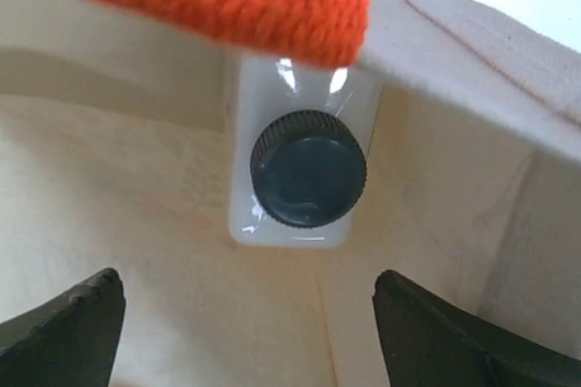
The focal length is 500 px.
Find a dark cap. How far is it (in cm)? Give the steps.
Location: (306, 169)
Edge pixels: (308, 111), (308, 227)
Span in pixels = 227 - 111 = 116 px
Actual span ≈ 3.6 cm
Depth = focal length * actual span / span in pixels = 500 * 3.6 / 116 = 15.5 cm
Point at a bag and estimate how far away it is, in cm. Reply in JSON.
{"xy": [0, 196], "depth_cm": 22.4}
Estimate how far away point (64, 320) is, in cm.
10.4
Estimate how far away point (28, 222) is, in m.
0.220
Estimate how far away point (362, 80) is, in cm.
14.8
